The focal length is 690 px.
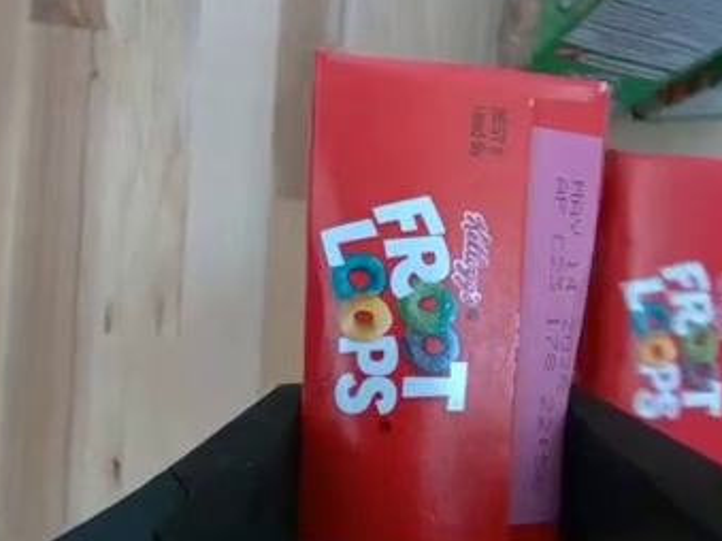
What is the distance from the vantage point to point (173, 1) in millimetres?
386

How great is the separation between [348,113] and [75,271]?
12.24 inches

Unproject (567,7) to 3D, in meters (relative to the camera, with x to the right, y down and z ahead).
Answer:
(0.057, -0.073, 0.193)

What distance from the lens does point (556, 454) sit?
0.092 metres

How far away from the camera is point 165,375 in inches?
14.48

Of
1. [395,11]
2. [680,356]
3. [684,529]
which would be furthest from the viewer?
[395,11]

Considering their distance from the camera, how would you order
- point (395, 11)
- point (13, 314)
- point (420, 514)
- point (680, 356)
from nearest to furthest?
1. point (420, 514)
2. point (680, 356)
3. point (395, 11)
4. point (13, 314)

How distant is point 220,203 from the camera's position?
0.382 meters

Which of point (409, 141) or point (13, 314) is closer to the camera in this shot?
point (409, 141)

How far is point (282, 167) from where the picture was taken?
391 millimetres

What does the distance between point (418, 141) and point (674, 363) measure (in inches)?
2.65

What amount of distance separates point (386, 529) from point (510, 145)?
0.175 feet

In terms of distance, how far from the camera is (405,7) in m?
0.253

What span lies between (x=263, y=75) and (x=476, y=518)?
0.343 metres

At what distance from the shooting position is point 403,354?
0.090 metres

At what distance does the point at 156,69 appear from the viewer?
0.381 meters

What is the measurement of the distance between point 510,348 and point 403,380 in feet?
0.048

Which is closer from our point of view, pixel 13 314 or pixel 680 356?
pixel 680 356

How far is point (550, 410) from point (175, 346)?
306mm

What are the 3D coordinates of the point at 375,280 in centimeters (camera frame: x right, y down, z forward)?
(0.2, 0.1, 9.1)

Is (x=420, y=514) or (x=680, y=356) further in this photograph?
(x=680, y=356)

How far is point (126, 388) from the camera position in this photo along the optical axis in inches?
14.29

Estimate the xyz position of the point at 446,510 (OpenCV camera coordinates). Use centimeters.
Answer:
(1.1, 3.2, 8.9)
